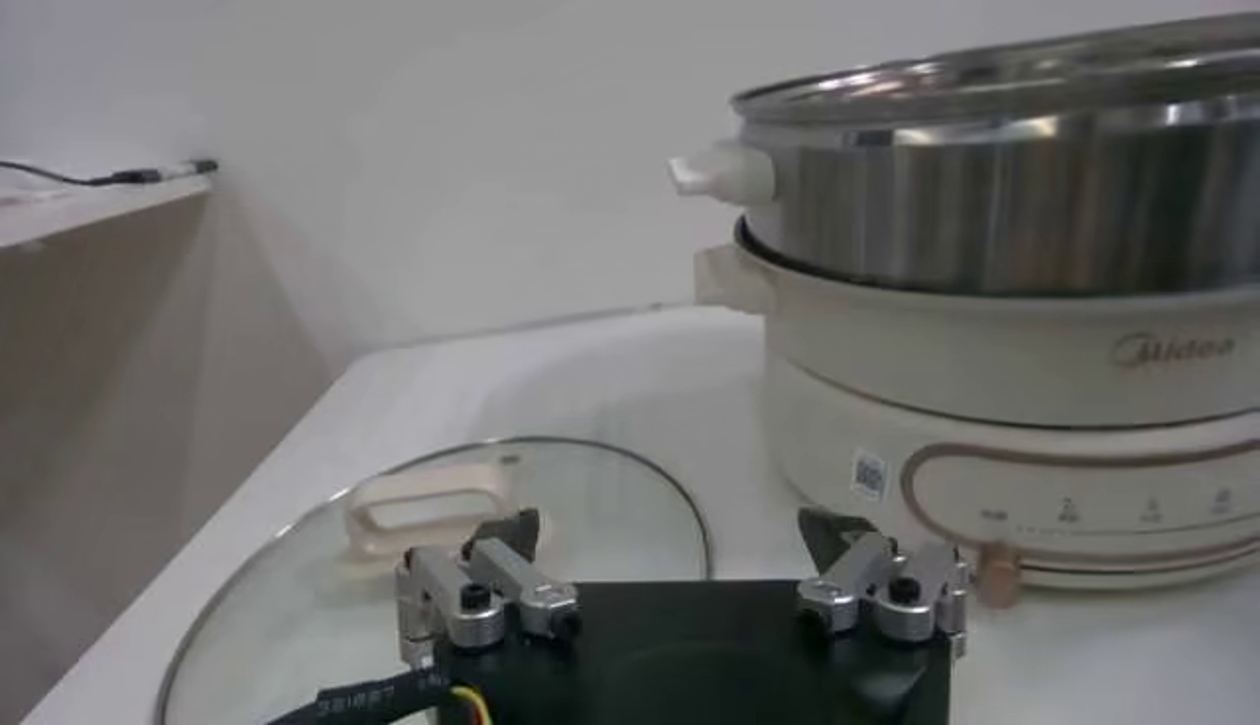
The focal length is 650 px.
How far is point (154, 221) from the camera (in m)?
0.64
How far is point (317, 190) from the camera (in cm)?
63.5
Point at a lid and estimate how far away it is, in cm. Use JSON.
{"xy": [290, 635], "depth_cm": 33.2}
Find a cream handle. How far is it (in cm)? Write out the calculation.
Pixel: (479, 479)
Endpoints: (345, 523), (510, 493)
Size in the image = √((510 − 345)² + (523 − 493)²) = 168 px
True size ≈ 8.6 cm
Distance = focal length × true size / size in the image = 650 × 8.6 / 168 = 33.3 cm
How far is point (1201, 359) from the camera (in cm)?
23.3
